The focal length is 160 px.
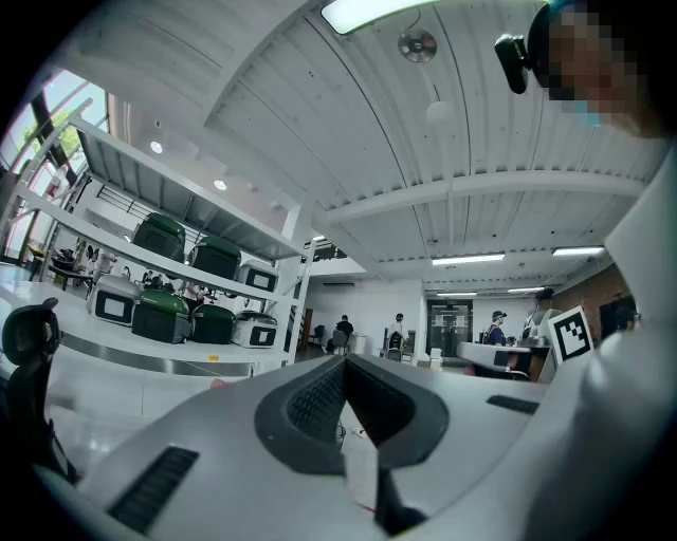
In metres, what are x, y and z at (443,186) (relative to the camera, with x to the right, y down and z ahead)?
(1.080, -0.915, 1.406)

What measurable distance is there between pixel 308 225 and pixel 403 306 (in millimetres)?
3714

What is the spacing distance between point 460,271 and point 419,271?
1108 mm

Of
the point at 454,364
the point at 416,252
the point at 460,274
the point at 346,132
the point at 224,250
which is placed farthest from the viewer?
the point at 454,364

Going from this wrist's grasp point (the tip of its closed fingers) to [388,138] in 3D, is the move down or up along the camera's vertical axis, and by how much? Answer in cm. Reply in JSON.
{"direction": "up", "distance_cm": 127.1}

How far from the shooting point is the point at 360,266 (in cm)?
418.3

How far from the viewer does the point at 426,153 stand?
1.214m

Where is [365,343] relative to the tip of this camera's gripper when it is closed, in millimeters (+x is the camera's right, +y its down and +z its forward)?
(688, 2104, 4392)

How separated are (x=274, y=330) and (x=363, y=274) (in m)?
3.542

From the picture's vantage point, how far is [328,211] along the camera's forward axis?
2.324 meters

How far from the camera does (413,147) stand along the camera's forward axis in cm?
119.1

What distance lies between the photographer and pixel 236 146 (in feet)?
3.900

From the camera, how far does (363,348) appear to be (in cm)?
424.5

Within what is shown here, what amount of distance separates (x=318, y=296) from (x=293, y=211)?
13.849 ft

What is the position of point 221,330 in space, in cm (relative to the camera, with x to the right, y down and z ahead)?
(-81.2, 39.2, 88.7)

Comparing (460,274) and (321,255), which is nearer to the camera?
(460,274)

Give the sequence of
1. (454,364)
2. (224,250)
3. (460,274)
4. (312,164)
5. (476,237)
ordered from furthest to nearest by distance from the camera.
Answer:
1. (454,364)
2. (460,274)
3. (476,237)
4. (312,164)
5. (224,250)

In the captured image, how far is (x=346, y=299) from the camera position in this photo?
17.347 ft

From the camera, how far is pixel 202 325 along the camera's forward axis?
0.778 meters

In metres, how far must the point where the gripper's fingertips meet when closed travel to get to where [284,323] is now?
1.348

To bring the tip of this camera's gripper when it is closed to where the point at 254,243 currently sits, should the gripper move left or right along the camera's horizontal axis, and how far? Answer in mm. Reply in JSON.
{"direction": "left", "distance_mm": 784}

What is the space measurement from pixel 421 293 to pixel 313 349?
3.760m

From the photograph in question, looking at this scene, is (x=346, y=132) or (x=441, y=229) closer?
(x=346, y=132)

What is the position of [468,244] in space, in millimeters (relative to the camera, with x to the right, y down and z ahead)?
(2286, -502, 2432)

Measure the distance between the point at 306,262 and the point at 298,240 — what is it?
0.611 m

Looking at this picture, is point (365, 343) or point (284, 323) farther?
point (365, 343)

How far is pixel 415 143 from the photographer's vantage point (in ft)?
3.756
